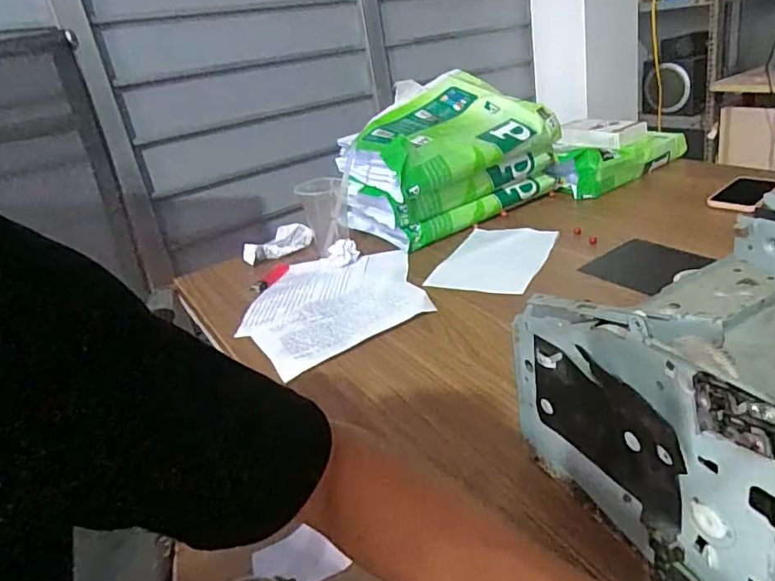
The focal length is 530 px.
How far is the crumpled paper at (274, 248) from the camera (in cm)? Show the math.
Edge pixels: (243, 259), (312, 230)
Actual size ≈ 13.0 cm
Apparent size = sqrt((312 - 243)^2 + (259 - 230)^2) = 75 px
Distance from the camera = focal length * actual size / apparent size = 530 * 13.0 / 75 = 91.9 cm
